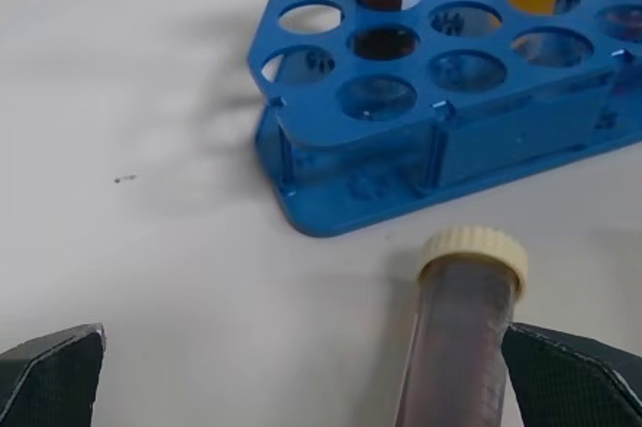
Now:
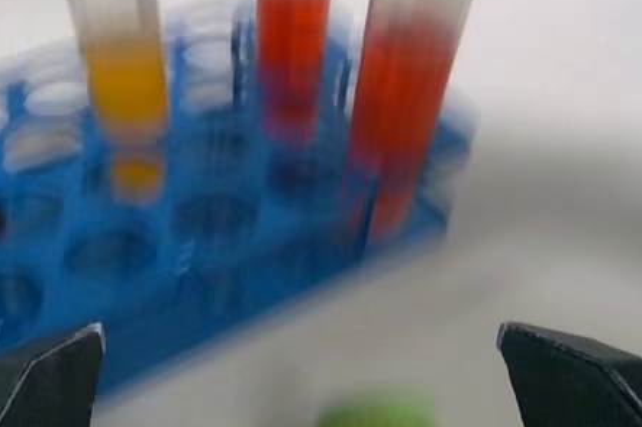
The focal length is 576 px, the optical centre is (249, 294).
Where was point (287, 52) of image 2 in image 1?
out of view
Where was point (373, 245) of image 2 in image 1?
out of view
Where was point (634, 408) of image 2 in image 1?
on the gripper
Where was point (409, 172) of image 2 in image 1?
out of view
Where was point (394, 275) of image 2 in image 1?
out of view
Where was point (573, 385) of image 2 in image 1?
on the gripper
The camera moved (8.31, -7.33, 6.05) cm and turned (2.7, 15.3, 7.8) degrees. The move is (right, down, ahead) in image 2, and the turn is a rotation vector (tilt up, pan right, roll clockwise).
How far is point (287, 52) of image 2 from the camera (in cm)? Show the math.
Match in image 1: out of view, so can't triangulate
Depth by eye ≈ 22.4 cm
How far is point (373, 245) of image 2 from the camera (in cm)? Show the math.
Match in image 1: out of view, so can't triangulate
Depth by eye ≈ 21.8 cm
